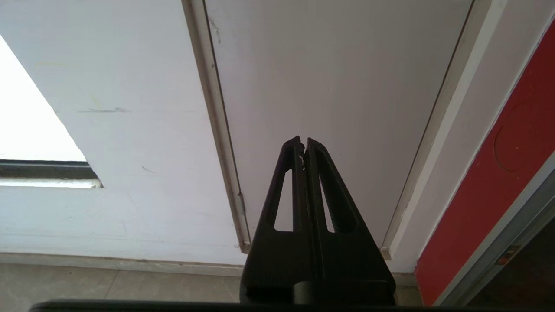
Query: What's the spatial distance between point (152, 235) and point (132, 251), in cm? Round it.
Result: ~19 centimeters
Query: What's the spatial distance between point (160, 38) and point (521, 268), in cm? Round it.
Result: ~99 centimeters
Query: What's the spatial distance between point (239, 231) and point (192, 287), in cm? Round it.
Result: ~40 centimeters
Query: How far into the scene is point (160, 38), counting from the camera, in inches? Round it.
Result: 23 inches or so.
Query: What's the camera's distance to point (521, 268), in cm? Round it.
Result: 69 centimeters.
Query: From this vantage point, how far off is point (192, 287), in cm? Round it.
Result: Looks like 121 centimeters.
